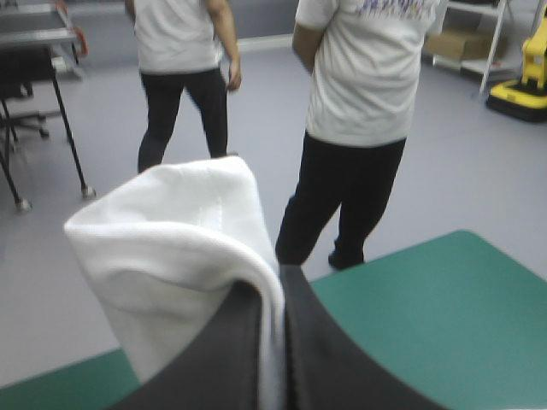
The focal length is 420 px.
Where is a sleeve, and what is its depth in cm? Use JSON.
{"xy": [314, 13], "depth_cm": 126.0}
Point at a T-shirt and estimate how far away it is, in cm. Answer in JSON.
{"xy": [177, 42], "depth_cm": 208.5}
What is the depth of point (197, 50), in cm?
212.8
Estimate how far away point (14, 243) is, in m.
2.30
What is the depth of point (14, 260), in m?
2.17
